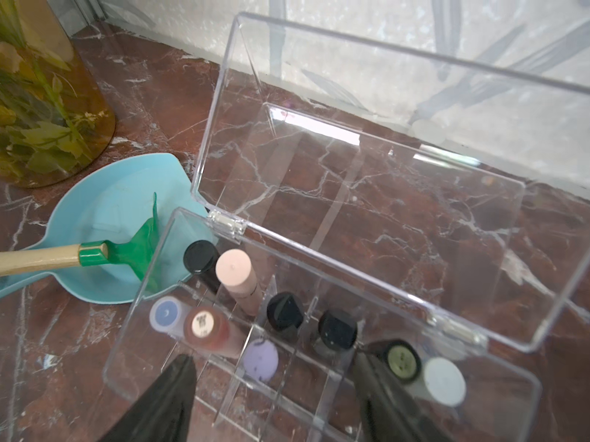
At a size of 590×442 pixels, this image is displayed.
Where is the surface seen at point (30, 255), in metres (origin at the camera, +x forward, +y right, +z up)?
(0.176, -0.206, -0.025)

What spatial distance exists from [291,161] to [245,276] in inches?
7.01

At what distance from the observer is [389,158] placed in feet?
0.93

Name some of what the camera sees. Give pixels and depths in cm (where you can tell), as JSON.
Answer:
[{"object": "lilac tube", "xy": [260, 360]}, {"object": "tabletop", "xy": [4, 383], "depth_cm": 17.3}]

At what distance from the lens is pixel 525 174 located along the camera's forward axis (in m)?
0.28

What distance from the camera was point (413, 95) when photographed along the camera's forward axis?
30.9cm

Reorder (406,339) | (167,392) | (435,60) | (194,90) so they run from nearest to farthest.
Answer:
(167,392) < (406,339) < (435,60) < (194,90)

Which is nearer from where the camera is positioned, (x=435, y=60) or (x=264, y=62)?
(x=435, y=60)

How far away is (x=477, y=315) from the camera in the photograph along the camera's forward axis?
0.21 m

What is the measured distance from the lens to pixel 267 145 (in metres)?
0.29

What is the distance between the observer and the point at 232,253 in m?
0.13

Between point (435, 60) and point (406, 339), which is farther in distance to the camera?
point (435, 60)

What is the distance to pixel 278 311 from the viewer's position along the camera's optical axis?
133mm

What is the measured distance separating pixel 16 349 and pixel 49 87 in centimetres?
22.7

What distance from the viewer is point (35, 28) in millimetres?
205

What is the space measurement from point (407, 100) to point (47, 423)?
0.44 meters

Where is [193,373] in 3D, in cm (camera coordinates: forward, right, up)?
(9.1, -3.9, -5.4)

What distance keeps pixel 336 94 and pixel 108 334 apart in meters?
0.36
